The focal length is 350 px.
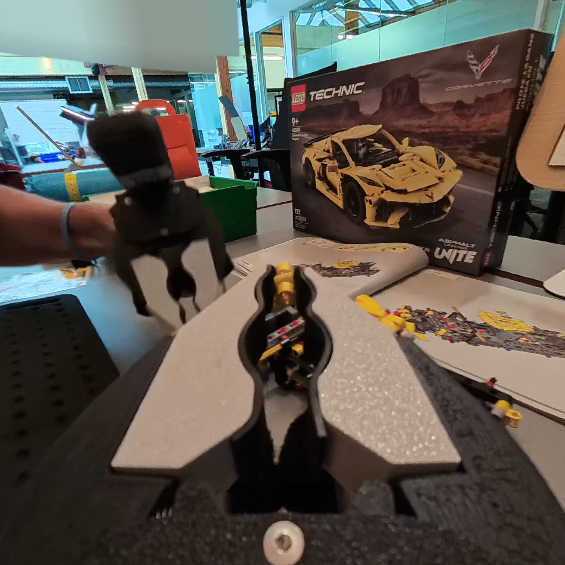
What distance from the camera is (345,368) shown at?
0.271ft

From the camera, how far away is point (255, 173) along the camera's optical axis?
411.9 cm

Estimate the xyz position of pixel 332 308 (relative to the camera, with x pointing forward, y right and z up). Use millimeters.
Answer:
(105, 16, -9)

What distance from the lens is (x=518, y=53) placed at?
364 mm

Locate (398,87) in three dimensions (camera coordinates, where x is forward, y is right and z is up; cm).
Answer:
(47.2, 15.5, 25.4)

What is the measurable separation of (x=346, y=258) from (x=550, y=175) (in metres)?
0.253

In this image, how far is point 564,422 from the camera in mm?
227

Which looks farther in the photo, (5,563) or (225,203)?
(225,203)

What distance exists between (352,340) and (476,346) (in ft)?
0.901

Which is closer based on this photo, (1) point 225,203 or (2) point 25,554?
(2) point 25,554

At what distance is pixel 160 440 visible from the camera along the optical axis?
0.219 ft

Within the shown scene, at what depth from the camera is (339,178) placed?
59.4 centimetres

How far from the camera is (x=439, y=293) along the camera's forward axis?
1.346ft

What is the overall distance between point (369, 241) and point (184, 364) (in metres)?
0.529

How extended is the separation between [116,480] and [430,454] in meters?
0.058

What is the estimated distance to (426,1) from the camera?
399.1 centimetres

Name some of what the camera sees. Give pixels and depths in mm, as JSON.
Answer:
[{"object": "black dotted mat", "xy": [33, 362], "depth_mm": 309}, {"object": "model", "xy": [285, 344], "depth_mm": 279}, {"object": "green bin", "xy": [232, 205], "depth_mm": 668}, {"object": "open instruction booklet", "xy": [547, 366], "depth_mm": 277}]
